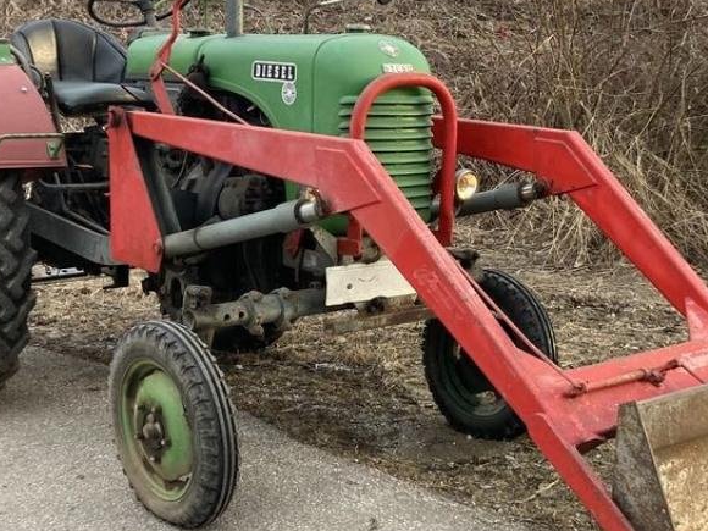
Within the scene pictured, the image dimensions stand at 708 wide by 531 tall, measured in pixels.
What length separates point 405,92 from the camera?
3523mm

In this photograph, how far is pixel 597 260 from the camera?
635 centimetres

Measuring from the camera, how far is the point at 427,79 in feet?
11.5

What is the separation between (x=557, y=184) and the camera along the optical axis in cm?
361

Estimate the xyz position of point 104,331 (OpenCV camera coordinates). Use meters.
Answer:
(-1.15, 0.30, 5.47)

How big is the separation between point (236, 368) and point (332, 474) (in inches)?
49.5

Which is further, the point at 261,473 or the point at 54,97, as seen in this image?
the point at 54,97

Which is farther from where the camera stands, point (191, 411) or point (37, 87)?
point (37, 87)

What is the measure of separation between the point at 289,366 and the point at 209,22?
4923mm

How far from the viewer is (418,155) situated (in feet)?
11.7

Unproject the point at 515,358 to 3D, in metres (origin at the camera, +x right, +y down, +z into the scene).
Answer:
(0.39, 0.22, 2.80)

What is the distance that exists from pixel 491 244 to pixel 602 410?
4088 millimetres

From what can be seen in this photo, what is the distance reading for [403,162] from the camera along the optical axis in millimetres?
3515

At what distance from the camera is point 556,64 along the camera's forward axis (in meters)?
6.85

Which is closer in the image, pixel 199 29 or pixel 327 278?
pixel 327 278

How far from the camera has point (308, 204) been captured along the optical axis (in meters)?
3.20

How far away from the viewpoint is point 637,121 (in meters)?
6.72

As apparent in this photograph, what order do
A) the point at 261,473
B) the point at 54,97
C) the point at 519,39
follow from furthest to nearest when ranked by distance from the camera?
the point at 519,39 > the point at 54,97 > the point at 261,473

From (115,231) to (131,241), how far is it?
3.7 inches

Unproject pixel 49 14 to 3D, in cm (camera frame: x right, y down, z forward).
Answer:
(-272, -225, 1070)

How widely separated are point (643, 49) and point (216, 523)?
451 centimetres

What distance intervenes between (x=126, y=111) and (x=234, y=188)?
42 centimetres

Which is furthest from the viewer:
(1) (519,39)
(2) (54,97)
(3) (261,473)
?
(1) (519,39)
